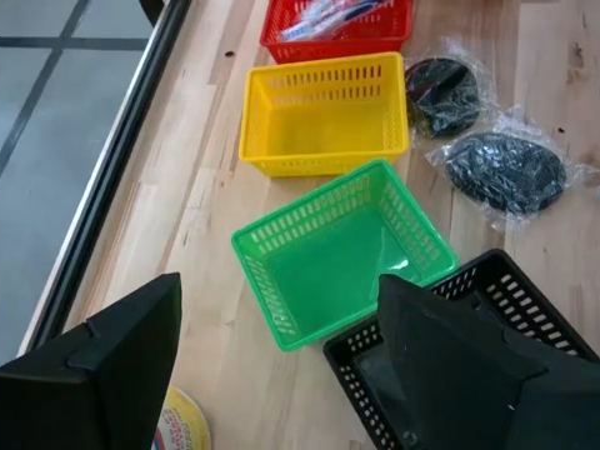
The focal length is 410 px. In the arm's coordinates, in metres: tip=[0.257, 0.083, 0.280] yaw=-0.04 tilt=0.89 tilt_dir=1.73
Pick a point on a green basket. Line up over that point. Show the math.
Green basket: at (341, 263)
Where the gripper would land: (336, 408)
Gap right in the image ≈ 0.019 m
Gap up in the image ≈ 0.123 m
Image right, in the arm's axes = (cos(yaw), sin(yaw)) = (cos(-0.04), sin(-0.04)) = (0.999, -0.040)
Image up, in the arm's axes = (-sin(yaw), cos(yaw)) = (0.040, 0.999)
Move = gap right * image right + gap up * image up = 0.019 * (0.999, -0.040) + 0.123 * (0.040, 0.999) = (0.024, 0.122) m
Goal = tip + move = (0.257, 0.083) + (0.024, 0.122) = (0.281, 0.205) m
Distance to move = sqrt(0.024^2 + 0.122^2) = 0.124 m
Lined up already (within 0.02 m)? 0.124 >= 0.02, so no
